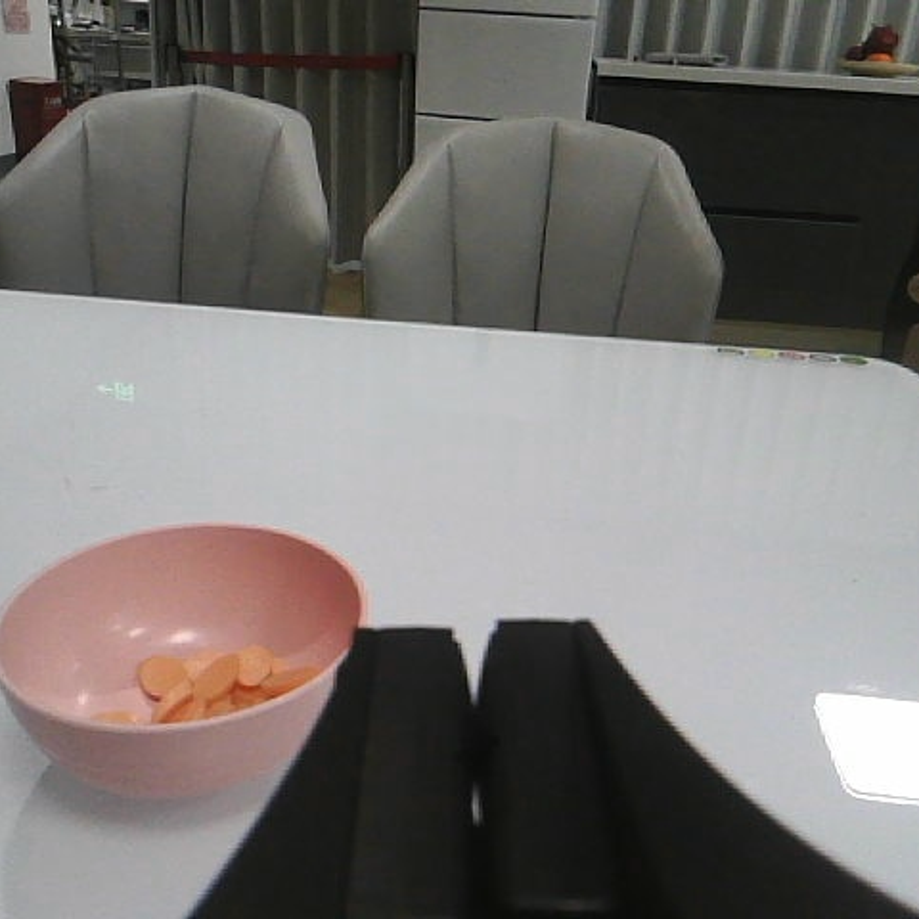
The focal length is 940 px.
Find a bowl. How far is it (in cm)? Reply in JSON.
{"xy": [179, 592], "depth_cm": 41.5}
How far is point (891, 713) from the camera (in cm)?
41.5
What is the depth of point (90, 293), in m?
1.384
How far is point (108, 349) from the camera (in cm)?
79.5
